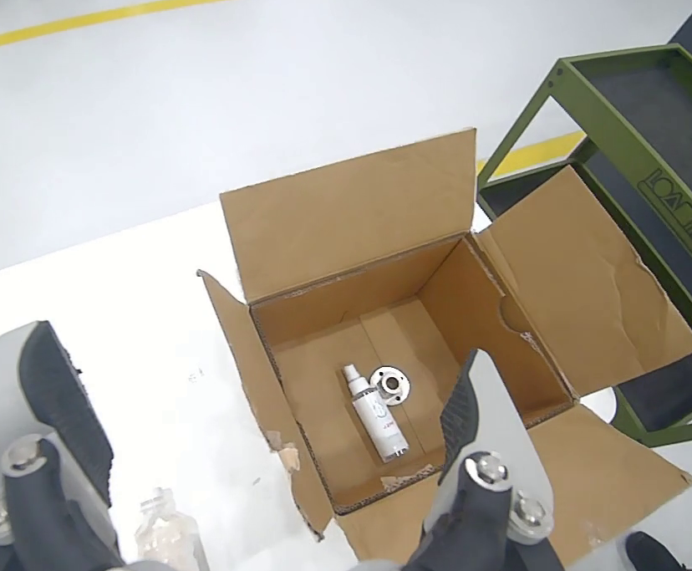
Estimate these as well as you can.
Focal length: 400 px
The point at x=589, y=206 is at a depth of 414 mm.
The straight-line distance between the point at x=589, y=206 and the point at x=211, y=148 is 1260 mm.
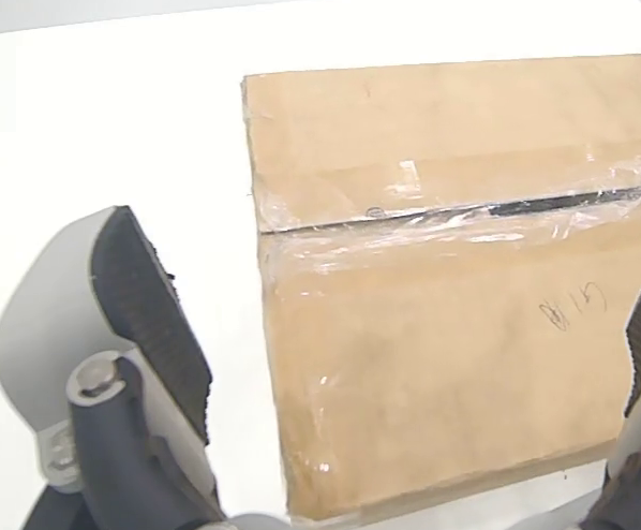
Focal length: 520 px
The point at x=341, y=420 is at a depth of 208 mm.
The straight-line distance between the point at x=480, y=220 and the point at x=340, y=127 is 95 mm.
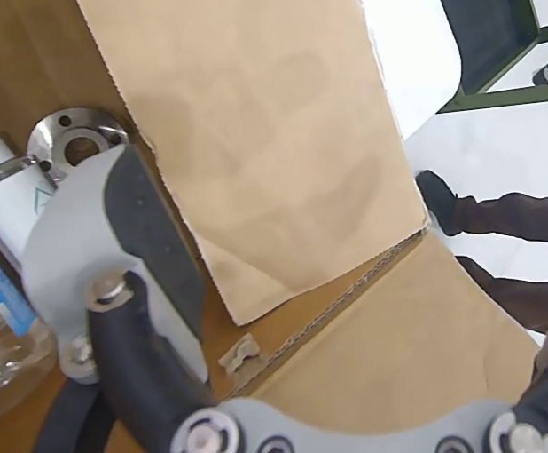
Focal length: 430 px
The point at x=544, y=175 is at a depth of 1638 mm.
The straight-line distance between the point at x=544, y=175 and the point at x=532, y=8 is 1086 mm.
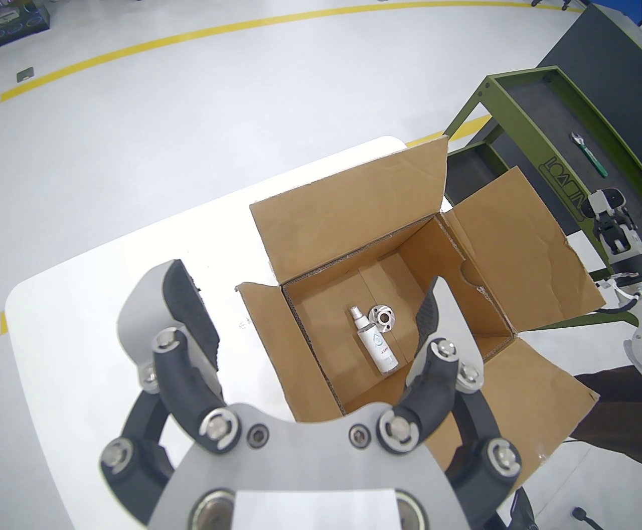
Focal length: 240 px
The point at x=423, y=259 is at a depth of 483 mm.
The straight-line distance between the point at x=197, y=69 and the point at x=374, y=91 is 1124 mm.
